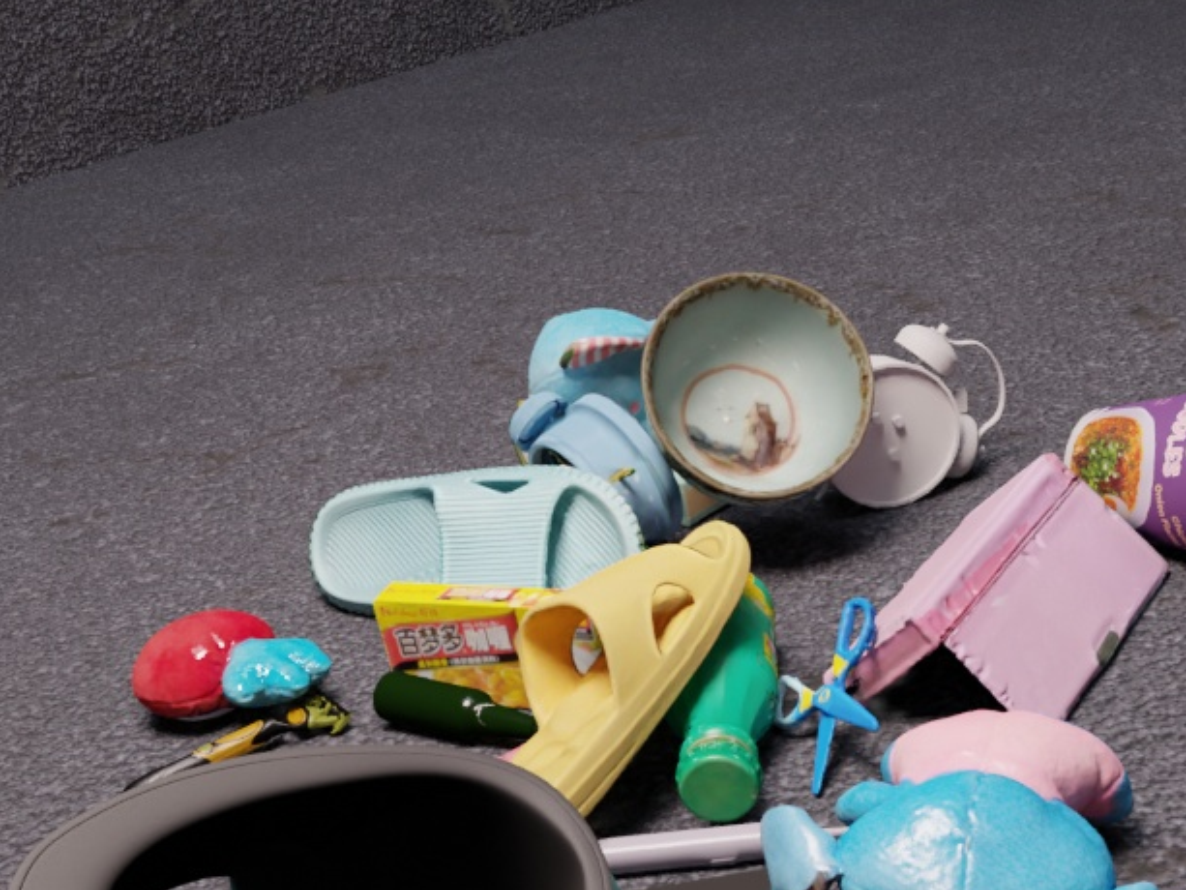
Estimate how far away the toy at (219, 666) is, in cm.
113.7
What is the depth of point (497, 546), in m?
1.159
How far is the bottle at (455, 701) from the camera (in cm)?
107.5
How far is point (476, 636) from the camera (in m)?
1.084
